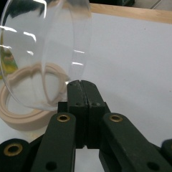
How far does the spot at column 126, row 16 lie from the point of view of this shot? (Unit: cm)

Approximately 43.4 cm.

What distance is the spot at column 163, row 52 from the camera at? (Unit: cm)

Estimated at 28.9 cm.

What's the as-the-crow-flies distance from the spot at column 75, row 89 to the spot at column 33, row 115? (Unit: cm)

About 5.3 cm apart.

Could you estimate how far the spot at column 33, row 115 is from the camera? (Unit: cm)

That's 13.2 cm.

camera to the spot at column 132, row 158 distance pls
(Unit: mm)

52 mm, roughly.

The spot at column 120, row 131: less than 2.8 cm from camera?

No.

